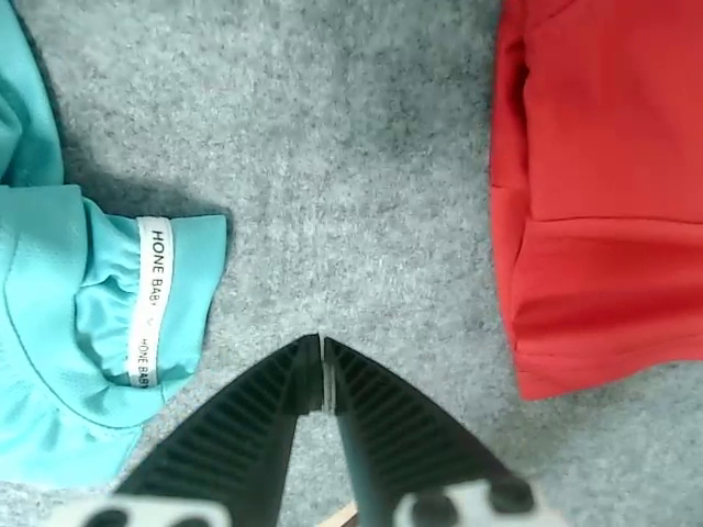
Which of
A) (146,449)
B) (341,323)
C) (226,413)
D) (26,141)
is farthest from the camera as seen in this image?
(146,449)

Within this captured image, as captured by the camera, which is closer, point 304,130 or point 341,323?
point 304,130

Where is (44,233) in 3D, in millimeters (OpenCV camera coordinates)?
(-88, -9, 143)

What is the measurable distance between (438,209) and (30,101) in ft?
0.440

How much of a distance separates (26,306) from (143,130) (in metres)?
0.068

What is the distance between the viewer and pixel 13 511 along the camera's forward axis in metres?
0.241

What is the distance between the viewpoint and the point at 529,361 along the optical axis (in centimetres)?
20.0

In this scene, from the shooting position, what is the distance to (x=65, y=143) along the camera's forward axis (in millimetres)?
160

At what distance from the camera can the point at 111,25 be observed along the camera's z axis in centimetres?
14.4

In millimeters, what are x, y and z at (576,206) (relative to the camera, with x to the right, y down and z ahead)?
(78, -20, 170)

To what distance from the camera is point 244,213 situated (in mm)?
174

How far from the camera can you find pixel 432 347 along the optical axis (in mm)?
206

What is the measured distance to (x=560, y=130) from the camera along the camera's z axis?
0.161 meters

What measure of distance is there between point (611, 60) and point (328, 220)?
0.103 m

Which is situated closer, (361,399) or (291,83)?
(361,399)

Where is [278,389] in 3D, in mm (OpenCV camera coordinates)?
(-16, 27, 108)

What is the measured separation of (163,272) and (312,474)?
13.1cm

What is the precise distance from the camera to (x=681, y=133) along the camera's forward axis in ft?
0.535

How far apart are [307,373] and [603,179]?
0.120 metres

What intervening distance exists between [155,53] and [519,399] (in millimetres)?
196

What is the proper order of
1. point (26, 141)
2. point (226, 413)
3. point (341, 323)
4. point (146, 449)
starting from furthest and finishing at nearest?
point (146, 449)
point (341, 323)
point (26, 141)
point (226, 413)

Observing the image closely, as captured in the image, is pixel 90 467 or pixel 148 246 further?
pixel 90 467

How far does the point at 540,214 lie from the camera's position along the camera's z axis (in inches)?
6.73
